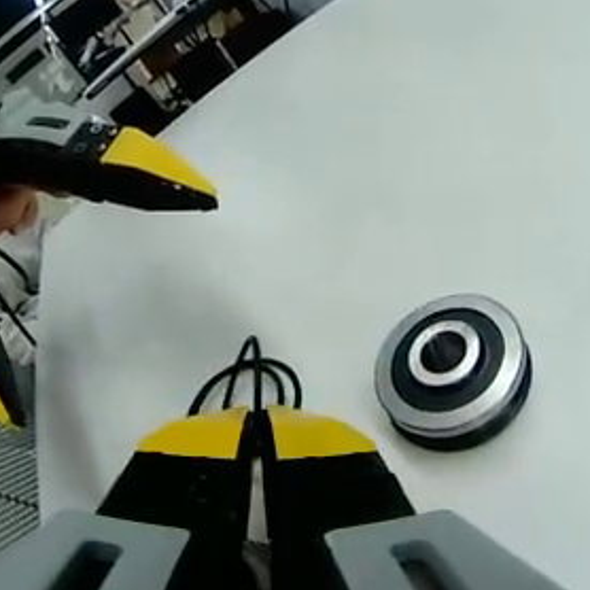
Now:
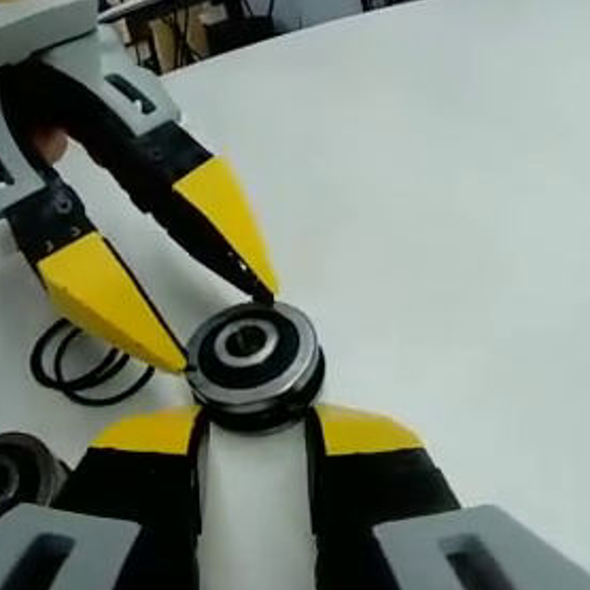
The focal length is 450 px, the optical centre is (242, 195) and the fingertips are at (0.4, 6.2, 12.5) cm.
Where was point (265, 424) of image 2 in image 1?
[477, 442]
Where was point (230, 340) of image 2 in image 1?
[424, 353]
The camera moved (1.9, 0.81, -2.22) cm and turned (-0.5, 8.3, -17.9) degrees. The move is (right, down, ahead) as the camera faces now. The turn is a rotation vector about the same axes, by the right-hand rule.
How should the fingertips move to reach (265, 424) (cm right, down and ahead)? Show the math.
Same point in image 1: (477, 442)
Lens distortion: too large to triangulate
Depth ≈ 11.9 cm
Right of the camera ≈ 0.7 cm
Down from the camera ≈ 6.7 cm
From the fingertips = (right, down, depth) − fingertips = (0.7, 6.7, 11.9) − (0.4, 6.2, 12.5) = (0.3, 0.5, -0.6) cm
Between the fingers? yes
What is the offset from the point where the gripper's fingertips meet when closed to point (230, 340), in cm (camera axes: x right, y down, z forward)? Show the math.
Same point in image 1: (424, 353)
Lens distortion: too large to triangulate
Depth ≈ 13.2 cm
Right of the camera ≈ -0.4 cm
Down from the camera ≈ 4.4 cm
From the fingertips = (right, down, depth) − fingertips = (-0.4, 4.4, 13.2) − (0.4, 6.2, 12.5) = (-0.8, -1.8, 0.7) cm
Between the fingers? maybe
